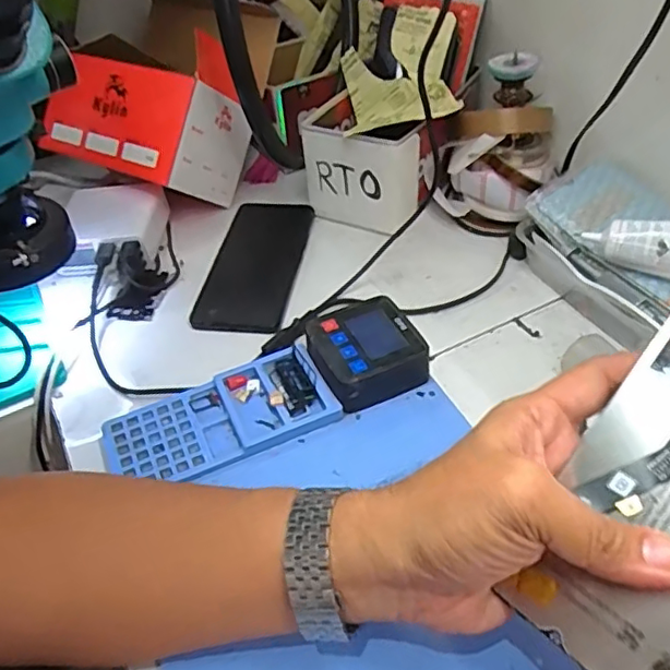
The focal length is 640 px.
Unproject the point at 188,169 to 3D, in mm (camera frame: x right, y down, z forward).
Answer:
(-131, -148, 569)

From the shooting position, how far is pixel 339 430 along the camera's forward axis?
1.387 ft

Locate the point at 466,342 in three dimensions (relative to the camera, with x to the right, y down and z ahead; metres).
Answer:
(0.100, 0.005, 0.482)

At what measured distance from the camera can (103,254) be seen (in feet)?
1.775

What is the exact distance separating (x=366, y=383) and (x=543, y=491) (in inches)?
7.80

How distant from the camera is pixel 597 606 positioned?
241mm

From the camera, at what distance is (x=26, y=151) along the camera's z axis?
406 mm

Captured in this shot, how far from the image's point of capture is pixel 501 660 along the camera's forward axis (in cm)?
31.2

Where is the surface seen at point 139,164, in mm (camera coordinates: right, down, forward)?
(-176, -153, 572)

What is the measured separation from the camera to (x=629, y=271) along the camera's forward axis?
18.36 inches

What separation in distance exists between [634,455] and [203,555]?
0.191 meters

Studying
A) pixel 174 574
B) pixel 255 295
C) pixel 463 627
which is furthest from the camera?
pixel 255 295

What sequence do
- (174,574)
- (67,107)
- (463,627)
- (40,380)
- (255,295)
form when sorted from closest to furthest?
(463,627), (174,574), (40,380), (255,295), (67,107)

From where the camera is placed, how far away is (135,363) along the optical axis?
50.1cm

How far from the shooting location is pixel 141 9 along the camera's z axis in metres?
0.714

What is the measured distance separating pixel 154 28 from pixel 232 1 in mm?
278

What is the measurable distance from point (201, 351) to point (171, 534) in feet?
0.731

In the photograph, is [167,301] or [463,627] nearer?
[463,627]

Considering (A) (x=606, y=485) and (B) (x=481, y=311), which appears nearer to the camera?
(A) (x=606, y=485)

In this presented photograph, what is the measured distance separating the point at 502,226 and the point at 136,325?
0.329 m

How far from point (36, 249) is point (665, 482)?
0.392 m

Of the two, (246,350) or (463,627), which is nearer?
(463,627)

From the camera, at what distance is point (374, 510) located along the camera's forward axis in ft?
0.870
